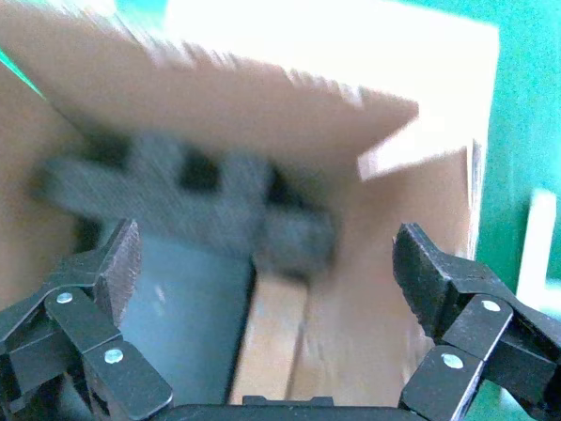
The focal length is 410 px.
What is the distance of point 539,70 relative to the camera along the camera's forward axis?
1.620ft

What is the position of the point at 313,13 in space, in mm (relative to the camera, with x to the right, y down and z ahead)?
(36, -221, 464)

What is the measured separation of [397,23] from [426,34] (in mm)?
34

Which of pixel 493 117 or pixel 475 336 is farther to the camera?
pixel 493 117

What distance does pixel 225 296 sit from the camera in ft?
1.450

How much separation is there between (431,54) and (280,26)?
0.572 feet

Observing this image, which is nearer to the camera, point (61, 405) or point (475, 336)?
point (475, 336)

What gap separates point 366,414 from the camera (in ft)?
0.237

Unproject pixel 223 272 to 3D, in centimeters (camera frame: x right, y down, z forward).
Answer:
(-6.3, 6.8, 44.1)

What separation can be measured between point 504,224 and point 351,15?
0.292m

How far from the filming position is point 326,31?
0.465 m

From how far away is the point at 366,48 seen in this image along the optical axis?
470 mm

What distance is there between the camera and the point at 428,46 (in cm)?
47.9

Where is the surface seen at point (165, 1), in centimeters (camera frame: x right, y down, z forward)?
(-12.7, -23.2, 44.3)

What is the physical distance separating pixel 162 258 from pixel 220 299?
77 millimetres

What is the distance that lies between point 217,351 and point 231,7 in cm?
38.0

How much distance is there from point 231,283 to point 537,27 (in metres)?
0.456

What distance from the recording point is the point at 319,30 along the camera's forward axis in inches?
18.25

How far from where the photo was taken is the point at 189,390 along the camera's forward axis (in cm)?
43.3

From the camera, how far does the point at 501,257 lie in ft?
1.593
